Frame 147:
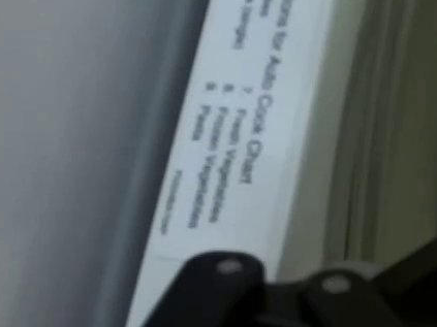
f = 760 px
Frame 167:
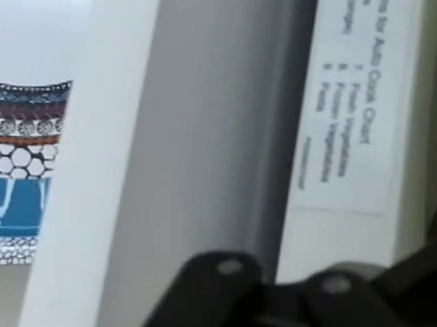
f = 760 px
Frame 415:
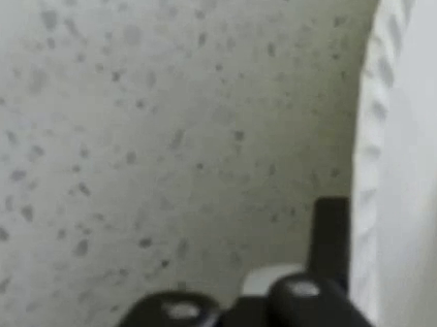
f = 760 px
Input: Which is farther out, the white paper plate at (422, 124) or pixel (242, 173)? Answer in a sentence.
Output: Between the white paper plate at (422, 124) and pixel (242, 173), the one lying at greater depth is the white paper plate at (422, 124).
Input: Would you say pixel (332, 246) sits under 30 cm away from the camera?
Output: Yes.
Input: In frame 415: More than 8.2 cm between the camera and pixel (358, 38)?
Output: Yes.
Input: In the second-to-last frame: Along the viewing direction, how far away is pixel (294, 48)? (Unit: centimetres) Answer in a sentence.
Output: Pixel (294, 48) lies at roughly 23.3 cm from the camera.
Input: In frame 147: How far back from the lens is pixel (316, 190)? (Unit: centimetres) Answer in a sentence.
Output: As far as I can tell, pixel (316, 190) is 16.6 cm from the camera.
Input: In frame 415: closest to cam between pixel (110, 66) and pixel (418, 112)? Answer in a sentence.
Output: Of pixel (110, 66) and pixel (418, 112), the camera is closer to pixel (110, 66).
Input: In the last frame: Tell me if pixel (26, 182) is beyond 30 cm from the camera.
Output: No.
